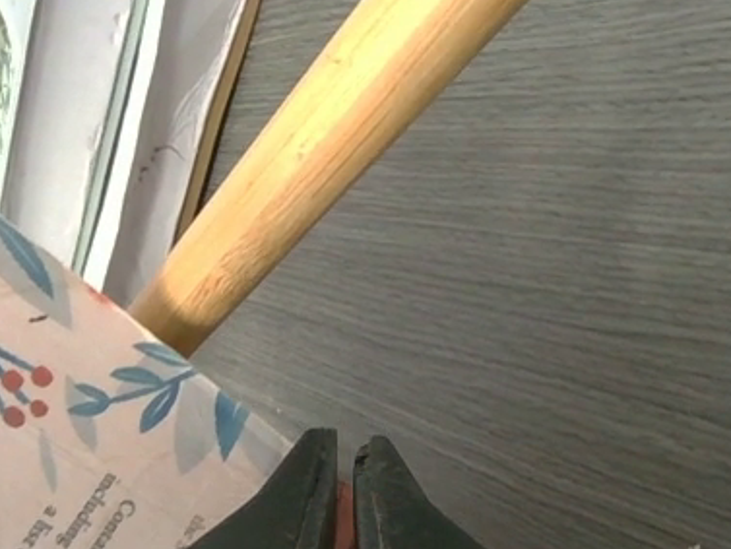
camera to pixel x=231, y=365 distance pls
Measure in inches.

14.7 in

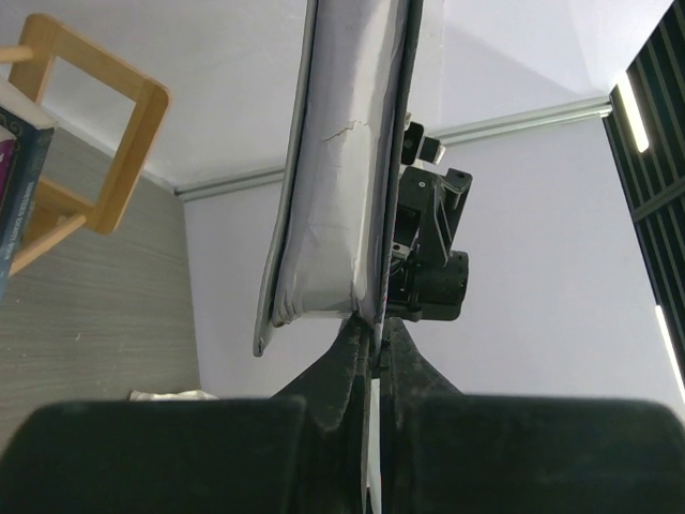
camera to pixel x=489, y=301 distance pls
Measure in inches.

35.4 in

